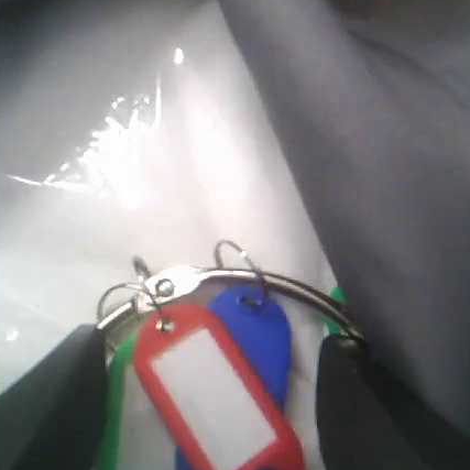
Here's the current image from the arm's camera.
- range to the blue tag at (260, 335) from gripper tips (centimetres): 1.4
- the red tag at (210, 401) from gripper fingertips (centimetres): 0.7
